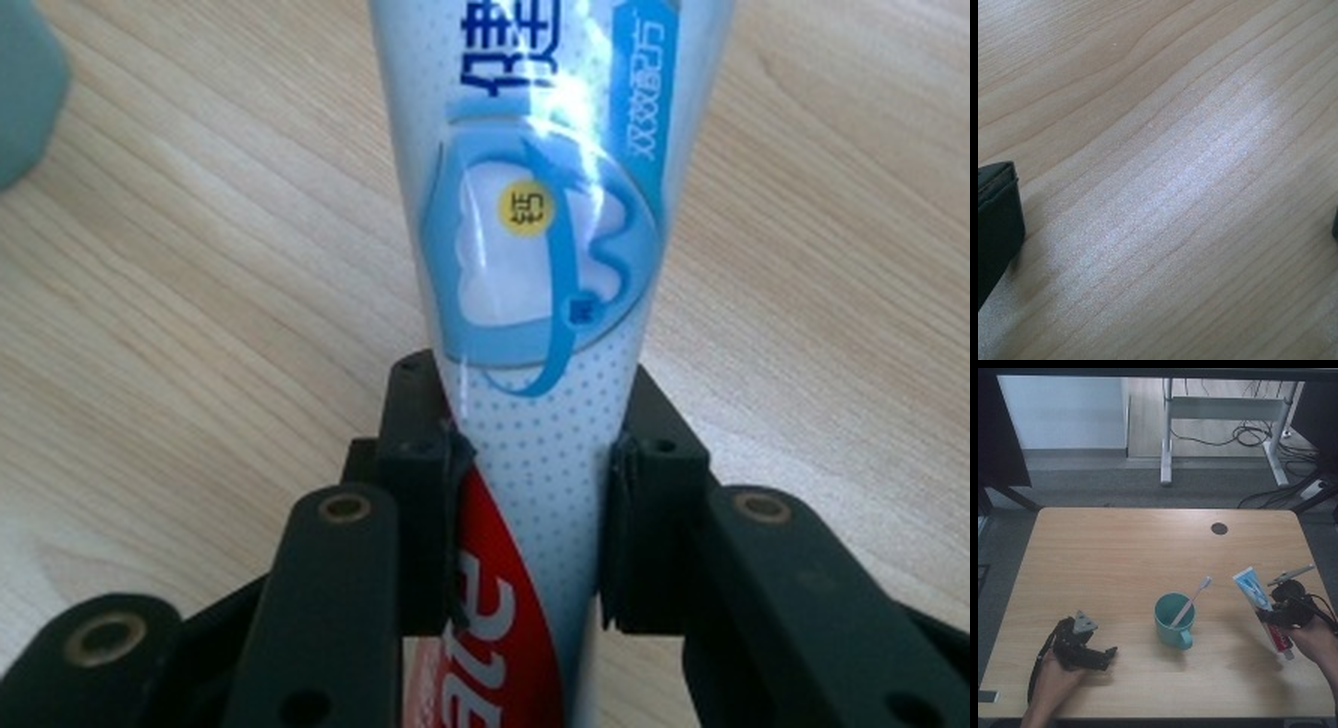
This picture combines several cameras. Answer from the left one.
**Question:** The toothpaste tube @ 541,286: less than 2 inches from camera? (yes/no)
**Answer:** No

**Question:** Please tell me the depth of the surface at 267,425 as seen from the camera. Use inches. Reply in plain English.
**Answer:** Depth: 6.9 inches.

**Question:** Please compute the straight-line distance between the toothpaste tube @ 541,286 and the surface at 217,77. Use inches. Reply in plain English.
**Answer:** My estimate is 6.8 inches.

**Question:** What's the distance to the surface at 217,77 from the camera position in inches? Reply in plain English.
**Answer:** Roughly 7.7 inches.

**Question:** How far does the camera sit from the surface at 368,626 in inches? Reply in plain English.
**Answer:** I'd say 2.1 inches.

**Question:** Q: distance between the surface at 764,80 and the surface at 298,279 in inches? Reply in plain English.
**Answer:** roughly 5.9 inches

**Question:** What depth would a depth sensor at the camera report for the surface at 298,279 in inches? Reply in plain English.
**Answer:** The surface at 298,279 sits about 7.2 inches away.

